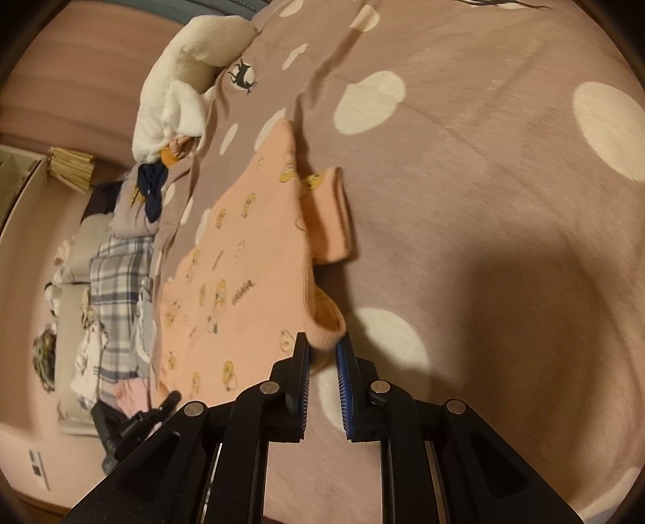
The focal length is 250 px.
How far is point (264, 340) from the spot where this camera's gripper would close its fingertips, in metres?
0.038

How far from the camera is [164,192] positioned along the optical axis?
1.770 ft

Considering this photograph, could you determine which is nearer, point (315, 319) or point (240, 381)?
point (315, 319)

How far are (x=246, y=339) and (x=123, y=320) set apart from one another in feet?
2.622

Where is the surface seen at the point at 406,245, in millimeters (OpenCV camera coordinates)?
(41, -15, 115)

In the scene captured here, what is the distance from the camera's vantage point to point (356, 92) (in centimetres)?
16.1

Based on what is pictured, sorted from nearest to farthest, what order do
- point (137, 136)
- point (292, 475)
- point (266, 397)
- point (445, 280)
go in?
point (266, 397), point (445, 280), point (292, 475), point (137, 136)

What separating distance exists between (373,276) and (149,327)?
72.5 centimetres

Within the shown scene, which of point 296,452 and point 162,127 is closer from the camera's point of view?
point 296,452

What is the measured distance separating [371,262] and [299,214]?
0.173 feet

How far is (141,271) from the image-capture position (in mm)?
747

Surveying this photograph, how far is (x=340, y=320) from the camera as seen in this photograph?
4.51 inches

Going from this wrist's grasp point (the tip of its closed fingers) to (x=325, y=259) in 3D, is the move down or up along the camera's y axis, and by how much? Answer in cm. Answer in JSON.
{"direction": "up", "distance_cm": 4.6}

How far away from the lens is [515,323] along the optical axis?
0.073m

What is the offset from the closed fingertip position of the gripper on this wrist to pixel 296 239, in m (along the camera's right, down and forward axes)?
(-0.015, -0.057, 0.005)

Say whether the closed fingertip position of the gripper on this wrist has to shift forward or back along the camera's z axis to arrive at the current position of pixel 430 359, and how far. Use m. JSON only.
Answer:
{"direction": "back", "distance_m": 0.034}

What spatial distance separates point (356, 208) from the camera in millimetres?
142

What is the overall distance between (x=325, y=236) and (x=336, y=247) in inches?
0.45

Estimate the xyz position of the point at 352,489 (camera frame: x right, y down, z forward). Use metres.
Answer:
(0.017, 0.118, 0.100)

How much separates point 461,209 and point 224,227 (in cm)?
20.7

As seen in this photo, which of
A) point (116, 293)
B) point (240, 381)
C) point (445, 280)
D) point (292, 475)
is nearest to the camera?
point (445, 280)

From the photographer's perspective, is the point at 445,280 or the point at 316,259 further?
the point at 316,259

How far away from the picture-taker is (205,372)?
20.9cm

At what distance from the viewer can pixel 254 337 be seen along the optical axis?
150mm

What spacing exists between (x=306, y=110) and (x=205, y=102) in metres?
0.397

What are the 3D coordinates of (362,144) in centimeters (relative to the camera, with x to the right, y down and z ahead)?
(2.7, -8.8, 14.8)

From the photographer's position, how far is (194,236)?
390mm
